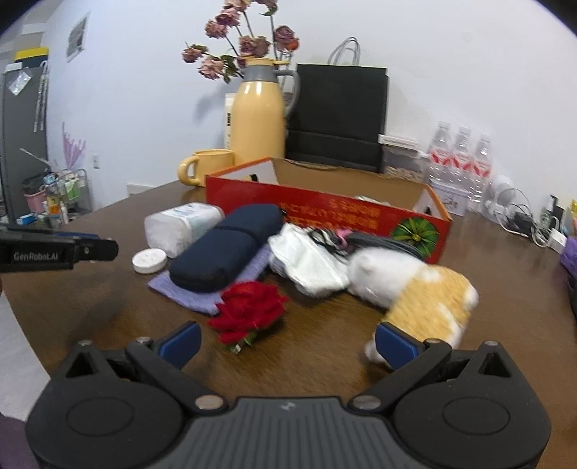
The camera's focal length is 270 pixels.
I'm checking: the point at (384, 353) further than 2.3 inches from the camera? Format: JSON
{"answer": true}
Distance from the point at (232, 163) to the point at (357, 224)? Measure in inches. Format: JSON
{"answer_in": 15.8}
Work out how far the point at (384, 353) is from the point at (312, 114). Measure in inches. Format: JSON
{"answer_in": 26.6}
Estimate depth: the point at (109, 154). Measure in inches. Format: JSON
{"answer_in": 47.5}
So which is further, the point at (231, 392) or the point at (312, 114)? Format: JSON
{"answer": "point at (312, 114)"}
